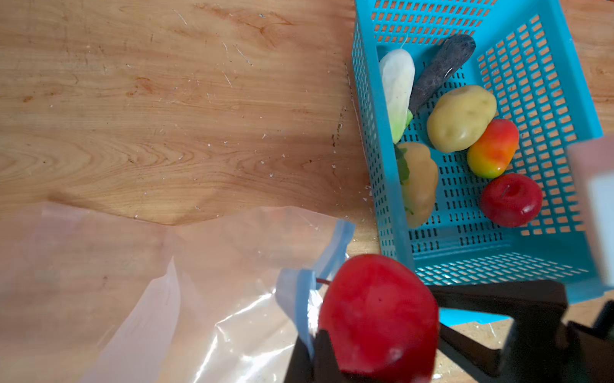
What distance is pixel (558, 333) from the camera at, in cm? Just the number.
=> 11.0
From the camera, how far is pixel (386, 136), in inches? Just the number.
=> 9.0
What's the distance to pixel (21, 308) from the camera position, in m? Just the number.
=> 0.241
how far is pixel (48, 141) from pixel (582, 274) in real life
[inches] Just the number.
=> 22.0
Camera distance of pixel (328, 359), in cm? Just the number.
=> 7.6
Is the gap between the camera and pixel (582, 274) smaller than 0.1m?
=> no
